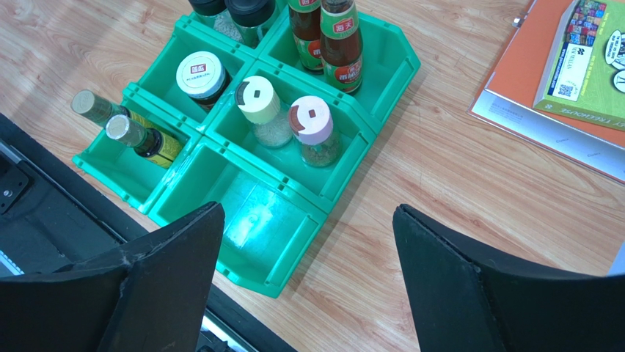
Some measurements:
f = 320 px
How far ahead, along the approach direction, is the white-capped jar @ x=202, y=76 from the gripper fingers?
Around 26.2 cm to go.
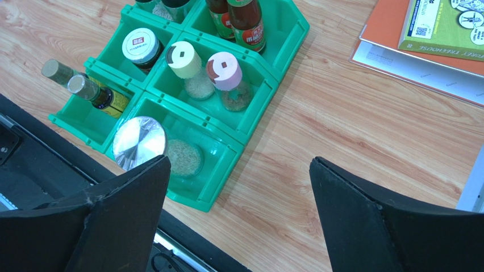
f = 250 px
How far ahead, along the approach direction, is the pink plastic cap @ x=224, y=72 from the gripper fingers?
Around 20.5 cm to go.
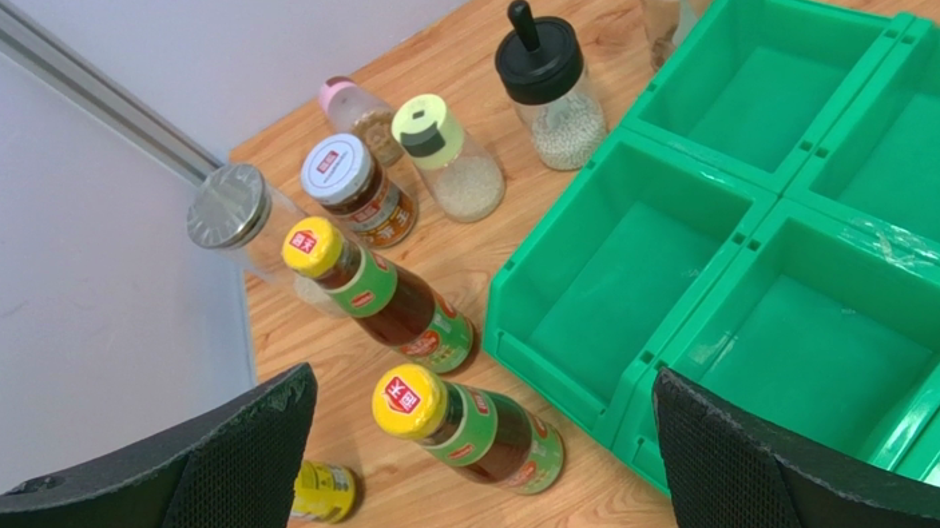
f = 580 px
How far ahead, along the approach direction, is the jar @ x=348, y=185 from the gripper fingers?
Around 28.6 cm to go.
